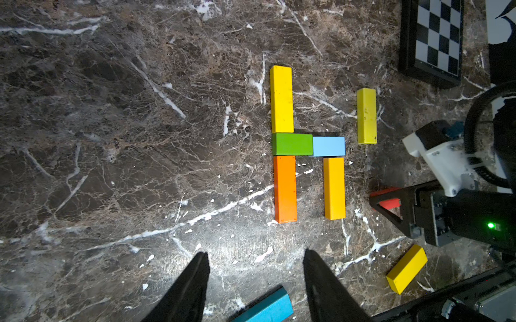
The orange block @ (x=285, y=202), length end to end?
0.088 m

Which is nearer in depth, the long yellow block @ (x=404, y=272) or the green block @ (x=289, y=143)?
the green block

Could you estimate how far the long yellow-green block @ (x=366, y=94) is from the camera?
0.311 m

